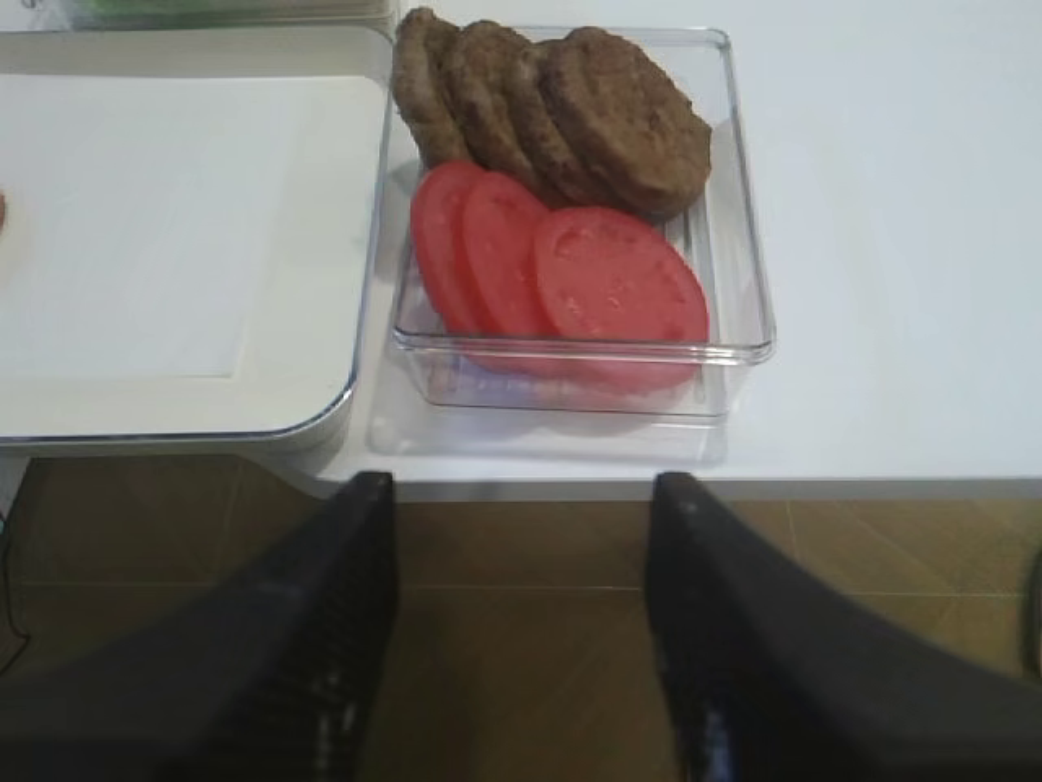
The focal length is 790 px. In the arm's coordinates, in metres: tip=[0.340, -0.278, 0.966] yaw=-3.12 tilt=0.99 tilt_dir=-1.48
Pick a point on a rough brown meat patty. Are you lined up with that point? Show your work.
Rough brown meat patty: pixel (621, 113)
Where the gripper would land if lowered straight down: (566, 728)
Gap right in the image ≈ 0.032 m
Gap up in the image ≈ 0.233 m
Image right, in the arm's axes = (cos(yaw), sin(yaw)) = (cos(-3.12), sin(-3.12)) = (-1.000, -0.022)
Image up, in the arm's axes = (-sin(yaw), cos(yaw)) = (0.022, -1.000)
Move = gap right · image right + gap up · image up = 0.032 · (-1.000, -0.022) + 0.233 · (0.022, -1.000) = (-0.027, -0.234) m
New position = tip + move = (0.340, -0.278) + (-0.027, -0.234) = (0.313, -0.512) m
Length of the move = √((-0.027)² + (-0.234)²) = 0.236 m
Lined up (within 0.02 m)? 0.236 ≥ 0.02, so no
